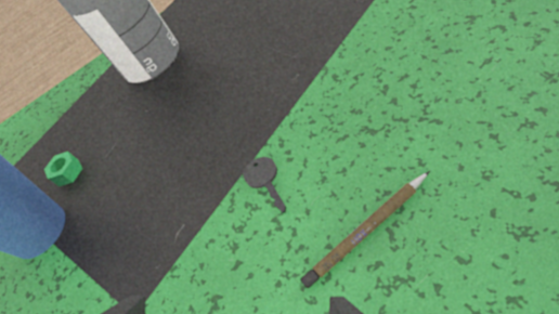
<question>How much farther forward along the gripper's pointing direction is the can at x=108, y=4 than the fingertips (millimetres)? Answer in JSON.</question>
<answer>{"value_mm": 225}</answer>
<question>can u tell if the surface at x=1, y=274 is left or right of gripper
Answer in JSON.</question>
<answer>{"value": "left"}</answer>
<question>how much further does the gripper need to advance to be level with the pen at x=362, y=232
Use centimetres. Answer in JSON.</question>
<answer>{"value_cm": 8.4}</answer>
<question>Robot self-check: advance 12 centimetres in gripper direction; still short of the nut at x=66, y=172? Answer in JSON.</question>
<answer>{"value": true}</answer>
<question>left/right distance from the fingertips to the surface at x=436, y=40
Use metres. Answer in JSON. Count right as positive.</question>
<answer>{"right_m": 0.140}</answer>
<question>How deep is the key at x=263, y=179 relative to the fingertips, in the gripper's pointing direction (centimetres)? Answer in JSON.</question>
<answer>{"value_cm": 14.3}</answer>
